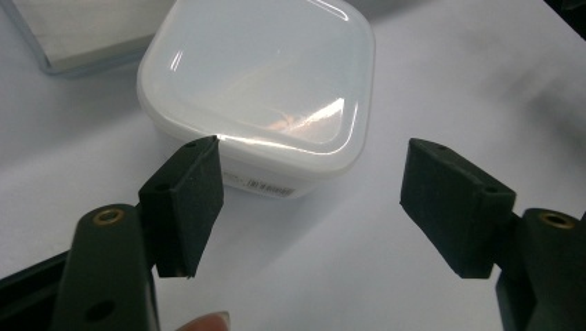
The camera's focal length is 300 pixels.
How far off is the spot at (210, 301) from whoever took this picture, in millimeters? 159 millimeters.
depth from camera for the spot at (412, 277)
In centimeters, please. 20.2 centimeters.
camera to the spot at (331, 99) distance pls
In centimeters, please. 15.5 centimeters.
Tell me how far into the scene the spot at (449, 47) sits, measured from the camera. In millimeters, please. 321 millimeters.
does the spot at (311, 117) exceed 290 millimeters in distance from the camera No.
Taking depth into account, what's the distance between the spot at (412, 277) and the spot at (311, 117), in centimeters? 13.5 centimeters.
